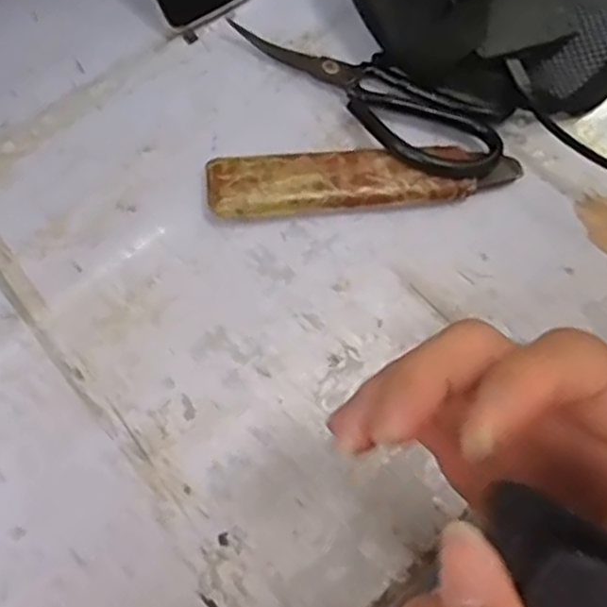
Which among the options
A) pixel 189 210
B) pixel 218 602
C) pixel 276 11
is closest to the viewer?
pixel 218 602

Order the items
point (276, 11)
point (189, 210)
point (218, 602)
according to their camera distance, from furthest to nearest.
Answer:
1. point (276, 11)
2. point (189, 210)
3. point (218, 602)

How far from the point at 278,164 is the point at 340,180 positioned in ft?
0.124

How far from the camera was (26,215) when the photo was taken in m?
0.408

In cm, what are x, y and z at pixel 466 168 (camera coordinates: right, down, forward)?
(9.6, -8.3, 44.1)

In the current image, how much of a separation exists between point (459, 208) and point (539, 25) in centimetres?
12.3

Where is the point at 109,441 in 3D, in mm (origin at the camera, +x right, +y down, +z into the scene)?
(-104, 72, 382)

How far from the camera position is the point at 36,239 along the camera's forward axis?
405 millimetres

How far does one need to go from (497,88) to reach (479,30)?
0.038 m

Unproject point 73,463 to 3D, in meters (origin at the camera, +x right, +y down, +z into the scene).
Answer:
(-0.123, 0.083, 0.377)

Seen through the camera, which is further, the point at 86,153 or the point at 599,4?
the point at 599,4

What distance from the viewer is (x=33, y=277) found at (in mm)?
398

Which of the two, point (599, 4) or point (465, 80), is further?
point (599, 4)

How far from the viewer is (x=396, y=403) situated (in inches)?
9.36

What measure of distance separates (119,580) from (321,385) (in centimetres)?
14.3

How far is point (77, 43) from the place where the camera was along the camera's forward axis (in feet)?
1.458

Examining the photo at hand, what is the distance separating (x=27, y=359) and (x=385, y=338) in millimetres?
201

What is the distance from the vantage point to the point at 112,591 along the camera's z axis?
365 mm

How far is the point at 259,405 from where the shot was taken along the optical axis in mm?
400

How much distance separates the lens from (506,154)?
0.460m

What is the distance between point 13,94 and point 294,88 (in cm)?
18.7

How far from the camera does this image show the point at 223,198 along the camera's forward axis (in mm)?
415

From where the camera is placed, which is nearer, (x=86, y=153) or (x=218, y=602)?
(x=218, y=602)
